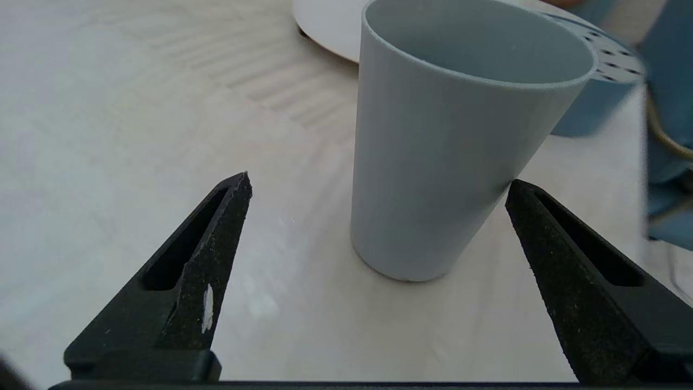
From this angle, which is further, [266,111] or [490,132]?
[266,111]

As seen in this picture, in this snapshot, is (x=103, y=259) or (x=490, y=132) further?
(x=103, y=259)

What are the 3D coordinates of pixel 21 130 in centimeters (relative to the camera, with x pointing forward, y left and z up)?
(23.2, 21.6, 4.5)

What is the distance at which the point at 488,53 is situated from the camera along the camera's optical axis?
152 millimetres

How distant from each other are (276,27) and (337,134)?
179mm

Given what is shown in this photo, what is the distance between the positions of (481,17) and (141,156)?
213mm

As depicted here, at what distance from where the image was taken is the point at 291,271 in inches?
7.52

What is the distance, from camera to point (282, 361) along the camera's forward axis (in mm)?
161

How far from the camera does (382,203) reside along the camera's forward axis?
6.00 inches

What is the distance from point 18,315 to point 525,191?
22.0 cm

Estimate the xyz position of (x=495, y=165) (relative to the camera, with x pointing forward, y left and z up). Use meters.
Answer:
(0.119, -0.049, 0.011)

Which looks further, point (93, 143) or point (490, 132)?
point (93, 143)

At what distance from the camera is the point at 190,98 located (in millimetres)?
276

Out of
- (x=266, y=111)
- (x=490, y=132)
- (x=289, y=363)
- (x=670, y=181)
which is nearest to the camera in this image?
(x=490, y=132)

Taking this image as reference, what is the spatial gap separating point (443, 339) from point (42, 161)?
25.8 cm

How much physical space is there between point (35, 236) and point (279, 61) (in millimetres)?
231

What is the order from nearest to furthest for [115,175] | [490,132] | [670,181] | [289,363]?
[490,132]
[289,363]
[115,175]
[670,181]

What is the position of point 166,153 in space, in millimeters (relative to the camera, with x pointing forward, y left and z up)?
(235, 121, 31)

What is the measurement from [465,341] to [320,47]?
0.977ft

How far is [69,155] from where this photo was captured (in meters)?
0.223

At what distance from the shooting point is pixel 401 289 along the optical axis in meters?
0.193

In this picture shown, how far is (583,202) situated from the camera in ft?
0.859

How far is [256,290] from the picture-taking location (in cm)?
18.1
